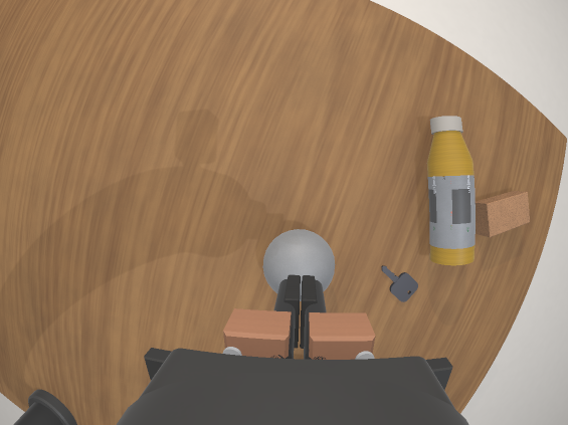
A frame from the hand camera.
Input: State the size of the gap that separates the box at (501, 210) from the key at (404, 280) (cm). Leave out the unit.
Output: 8.6
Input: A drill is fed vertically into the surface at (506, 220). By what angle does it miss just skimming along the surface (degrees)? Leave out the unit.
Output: 90
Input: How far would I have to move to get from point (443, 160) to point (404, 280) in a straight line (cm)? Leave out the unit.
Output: 11.9
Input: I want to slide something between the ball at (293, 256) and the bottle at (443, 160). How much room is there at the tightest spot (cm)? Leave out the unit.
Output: 9.5
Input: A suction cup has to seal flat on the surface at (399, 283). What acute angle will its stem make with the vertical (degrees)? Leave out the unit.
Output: 2
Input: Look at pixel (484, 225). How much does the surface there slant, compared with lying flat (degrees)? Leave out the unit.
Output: 89
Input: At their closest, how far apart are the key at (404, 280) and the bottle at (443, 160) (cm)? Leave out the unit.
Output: 2.5
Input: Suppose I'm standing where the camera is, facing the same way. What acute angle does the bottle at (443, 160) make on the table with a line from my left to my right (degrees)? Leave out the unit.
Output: 85
